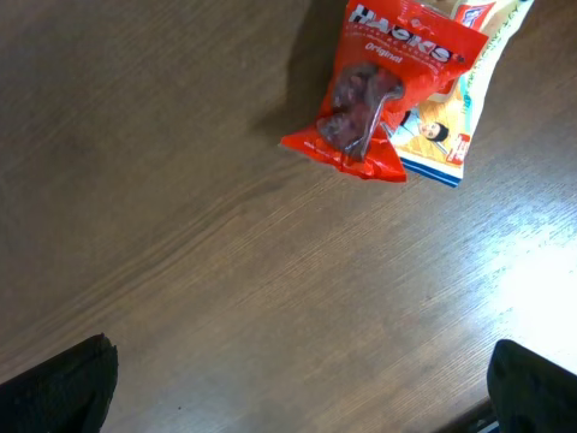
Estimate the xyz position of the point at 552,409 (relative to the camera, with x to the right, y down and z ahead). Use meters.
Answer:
(0.049, 0.036, 0.070)

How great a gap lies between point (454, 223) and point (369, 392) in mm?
200

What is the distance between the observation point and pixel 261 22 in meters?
0.372

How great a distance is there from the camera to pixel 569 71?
14.01 inches

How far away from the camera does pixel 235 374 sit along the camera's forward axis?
0.421 m

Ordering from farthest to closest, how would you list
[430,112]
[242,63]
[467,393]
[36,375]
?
[467,393], [242,63], [430,112], [36,375]

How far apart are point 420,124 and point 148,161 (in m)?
0.265

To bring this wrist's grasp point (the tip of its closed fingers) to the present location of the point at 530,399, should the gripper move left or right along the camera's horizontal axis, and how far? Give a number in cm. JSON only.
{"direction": "right", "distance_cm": 4.6}

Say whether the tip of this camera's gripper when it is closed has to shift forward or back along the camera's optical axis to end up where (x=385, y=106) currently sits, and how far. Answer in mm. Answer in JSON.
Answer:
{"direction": "forward", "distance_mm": 207}

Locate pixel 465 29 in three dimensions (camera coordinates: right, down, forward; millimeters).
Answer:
(138, -146, 298)

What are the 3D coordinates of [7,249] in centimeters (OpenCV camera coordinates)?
(-29.9, 3.5, 42.2)

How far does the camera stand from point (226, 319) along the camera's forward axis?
1.356 feet

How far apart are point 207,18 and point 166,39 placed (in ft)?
0.147

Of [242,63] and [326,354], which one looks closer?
[242,63]

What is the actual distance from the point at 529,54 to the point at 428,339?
0.295m

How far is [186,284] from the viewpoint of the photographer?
1.350 ft

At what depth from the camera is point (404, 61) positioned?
0.960ft

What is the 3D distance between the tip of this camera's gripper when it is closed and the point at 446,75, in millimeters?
275

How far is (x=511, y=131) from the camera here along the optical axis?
1.204 feet

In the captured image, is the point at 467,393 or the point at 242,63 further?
the point at 467,393

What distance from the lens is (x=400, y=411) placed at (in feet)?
1.354

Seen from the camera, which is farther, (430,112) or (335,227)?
(335,227)

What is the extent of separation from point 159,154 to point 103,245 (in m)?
0.114

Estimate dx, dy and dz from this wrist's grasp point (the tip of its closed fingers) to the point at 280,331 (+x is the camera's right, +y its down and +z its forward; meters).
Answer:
(-0.011, 0.086, 0.316)

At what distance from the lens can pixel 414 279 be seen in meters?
0.393

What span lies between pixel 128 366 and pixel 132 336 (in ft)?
0.117

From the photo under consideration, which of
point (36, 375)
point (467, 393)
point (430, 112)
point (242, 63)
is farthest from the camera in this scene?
point (467, 393)
